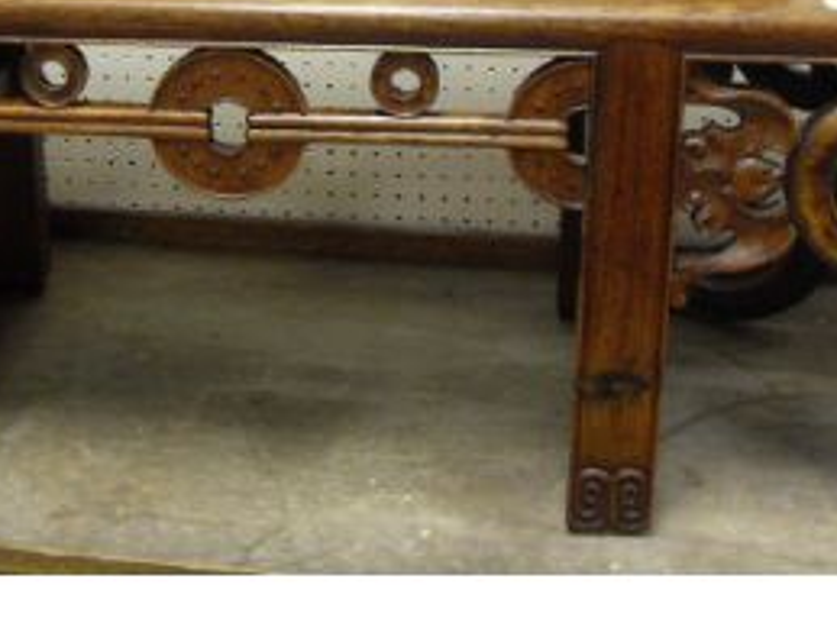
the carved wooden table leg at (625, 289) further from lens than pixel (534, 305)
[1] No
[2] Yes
[1]

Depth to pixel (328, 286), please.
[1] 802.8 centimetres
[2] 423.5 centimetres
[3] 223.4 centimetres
[3]

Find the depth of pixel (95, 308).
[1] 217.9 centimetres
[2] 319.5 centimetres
[1]

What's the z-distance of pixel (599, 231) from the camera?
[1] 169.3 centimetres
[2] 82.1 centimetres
[1]

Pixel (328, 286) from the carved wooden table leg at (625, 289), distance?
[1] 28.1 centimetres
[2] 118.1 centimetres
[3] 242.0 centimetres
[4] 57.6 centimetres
[4]

